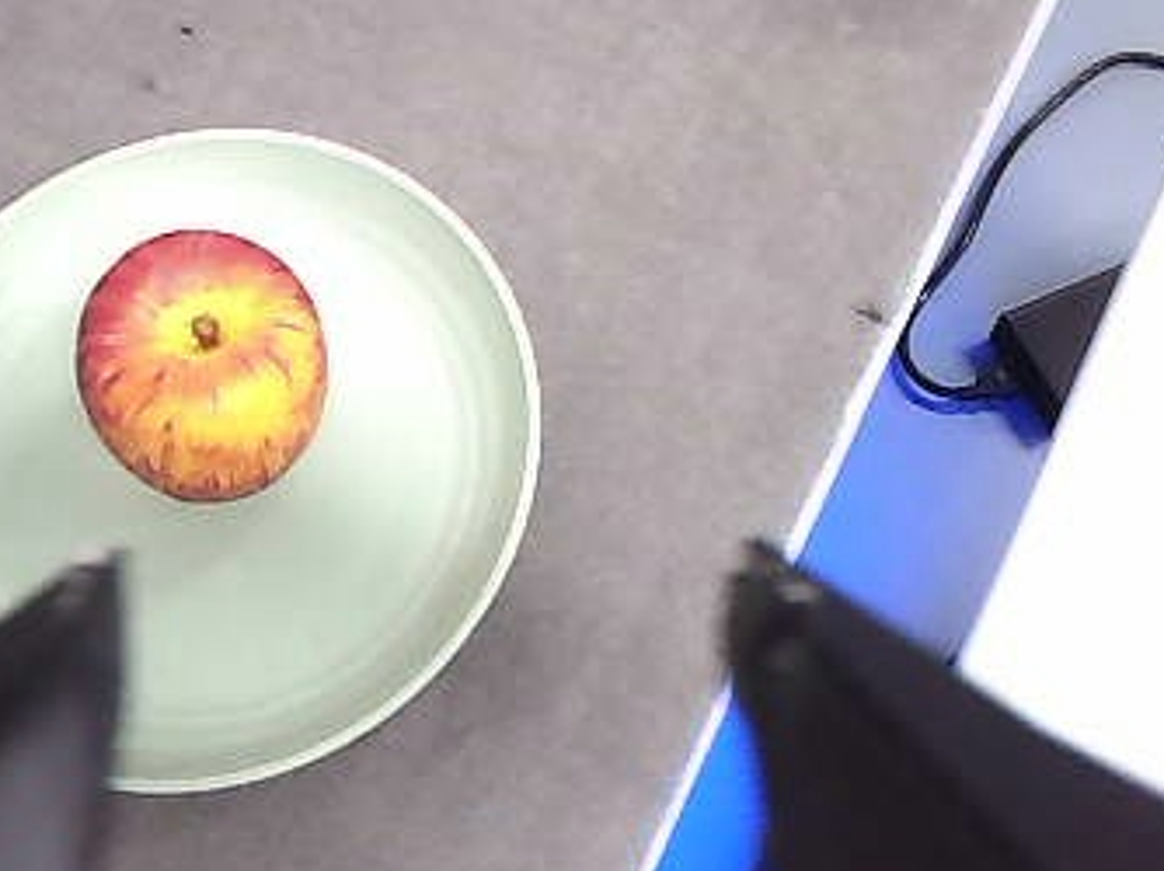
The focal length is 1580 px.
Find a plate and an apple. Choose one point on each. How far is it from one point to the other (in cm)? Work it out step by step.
Plate: pixel (406, 451), depth ≈ 47.2 cm
Apple: pixel (203, 360), depth ≈ 40.8 cm
Offset across the image ≈ 6.0 cm
Depth offset = 47.2 - 40.8 = 6.4 cm
Total distance = √(offset across the image² + depth offset²) = √(6.0² + 6.4²) = 8.8 cm
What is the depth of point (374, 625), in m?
0.452
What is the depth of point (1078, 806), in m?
0.088
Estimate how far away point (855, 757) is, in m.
0.103
